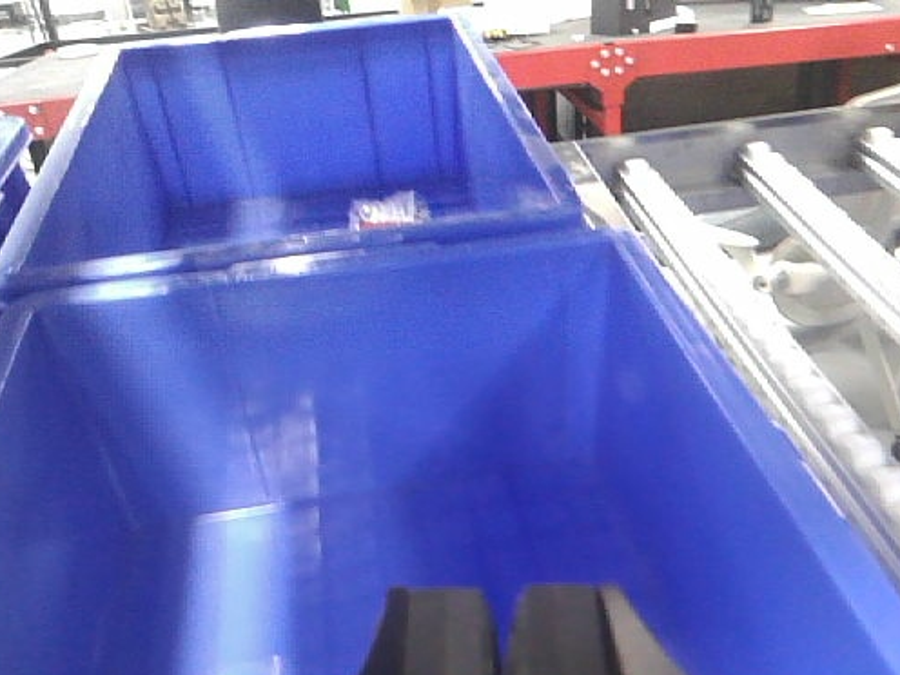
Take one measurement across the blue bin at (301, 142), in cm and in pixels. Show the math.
Actual size: about 34.4 cm
Opposite edges: (38, 178), (525, 113)
Size in the image = sqrt((525 - 38)^2 + (178 - 113)^2) = 491 px
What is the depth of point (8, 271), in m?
0.51
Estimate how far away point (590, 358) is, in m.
0.56
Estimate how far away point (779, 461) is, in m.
0.36
